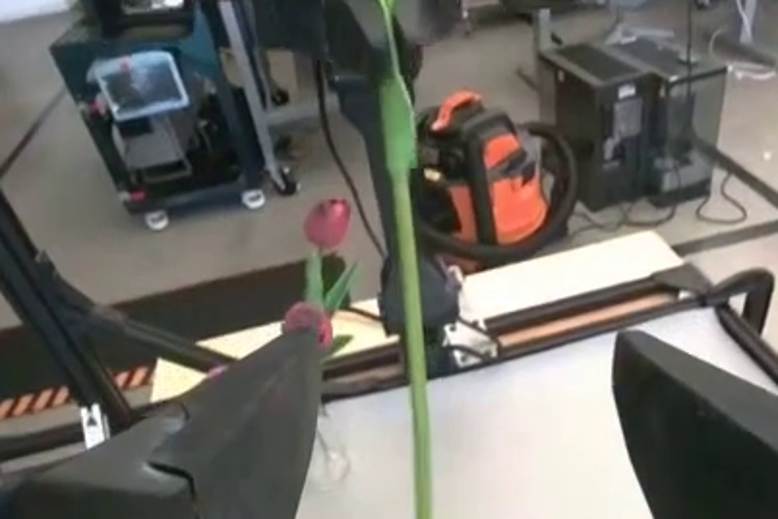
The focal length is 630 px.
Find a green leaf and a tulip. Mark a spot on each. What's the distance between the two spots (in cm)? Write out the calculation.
Green leaf: pixel (314, 264), depth ≈ 54.6 cm
Tulip: pixel (326, 225), depth ≈ 53.2 cm
Offset in the image plane ≈ 3.5 cm
Depth offset = 54.6 - 53.2 = 1.4 cm
Total distance = √(offset in the image plane² + depth offset²) = √(3.5² + 1.4²) = 3.8 cm
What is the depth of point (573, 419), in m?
0.681
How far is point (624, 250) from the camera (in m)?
0.914
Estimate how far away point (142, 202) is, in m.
2.743
